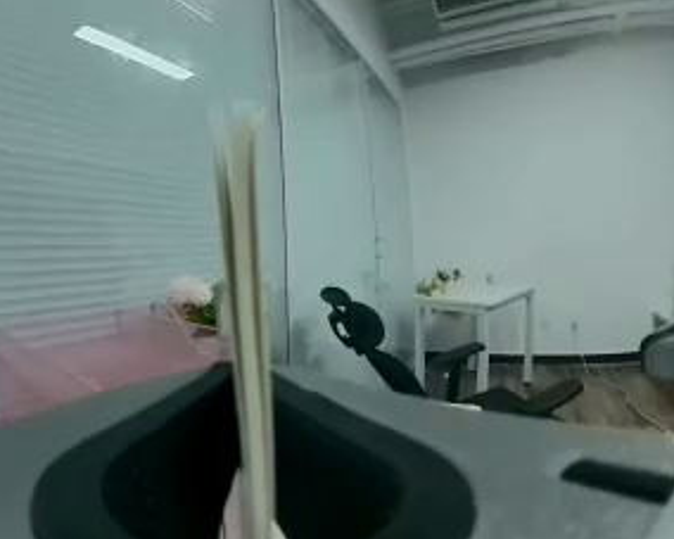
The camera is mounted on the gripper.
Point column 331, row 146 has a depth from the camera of 5.4 ft.
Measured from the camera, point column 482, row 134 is 11.1 ft away.
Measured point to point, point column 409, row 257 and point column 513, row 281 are 3.4 ft apart.
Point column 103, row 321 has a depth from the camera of 1.9 ft.
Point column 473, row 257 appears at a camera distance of 11.5 ft.
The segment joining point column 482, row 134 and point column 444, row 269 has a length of 4.5 ft.
